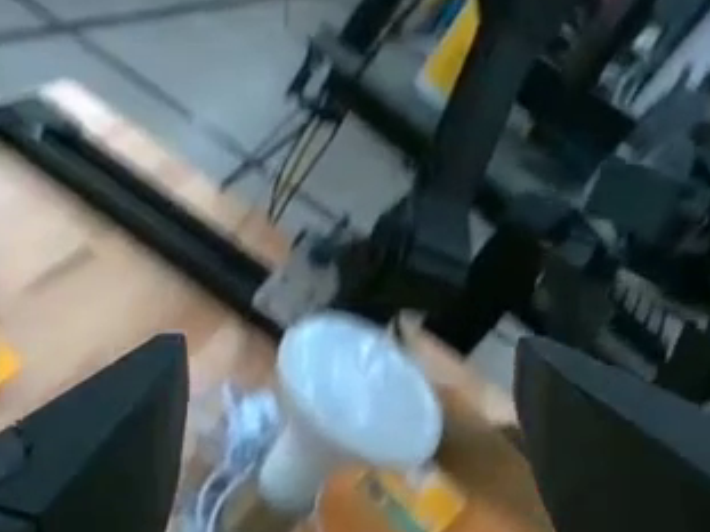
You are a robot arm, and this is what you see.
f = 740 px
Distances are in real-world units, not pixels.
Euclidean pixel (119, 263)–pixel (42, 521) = 575 millimetres
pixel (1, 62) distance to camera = 2389 millimetres
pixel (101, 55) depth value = 2845 millimetres
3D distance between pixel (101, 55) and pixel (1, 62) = 517 millimetres
